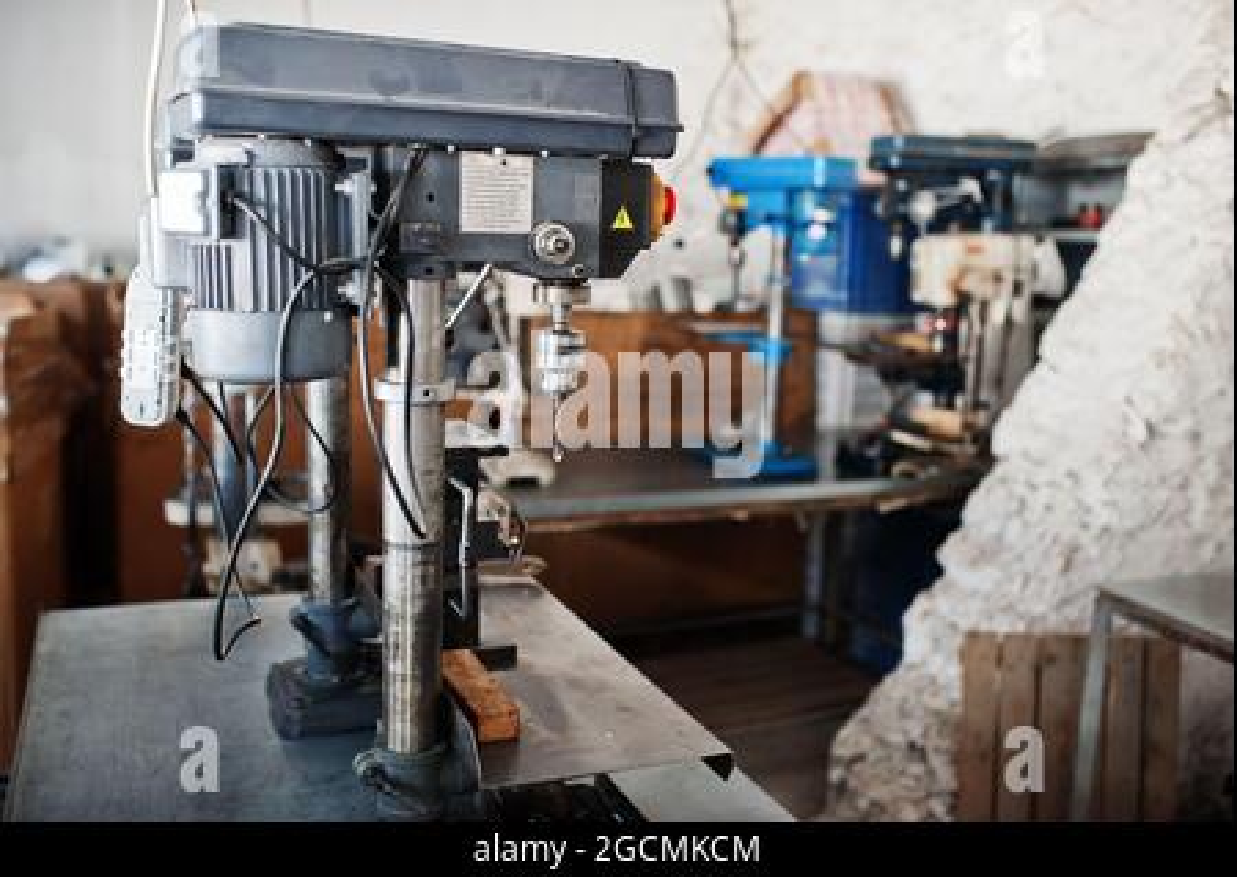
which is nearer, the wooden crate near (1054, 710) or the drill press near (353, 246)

drill press

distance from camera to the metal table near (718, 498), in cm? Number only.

407.3

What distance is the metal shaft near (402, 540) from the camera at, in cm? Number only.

219.8

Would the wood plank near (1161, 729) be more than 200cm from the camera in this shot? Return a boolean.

true

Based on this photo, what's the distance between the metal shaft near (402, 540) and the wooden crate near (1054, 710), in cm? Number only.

207.4

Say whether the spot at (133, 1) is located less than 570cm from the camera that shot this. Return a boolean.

true

